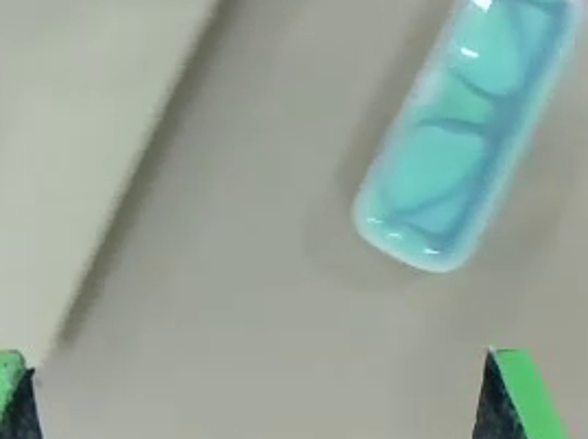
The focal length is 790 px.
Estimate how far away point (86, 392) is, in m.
0.387
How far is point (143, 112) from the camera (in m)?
0.361
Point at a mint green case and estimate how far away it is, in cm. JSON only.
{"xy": [429, 197], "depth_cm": 36.4}
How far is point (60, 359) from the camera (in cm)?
38.7
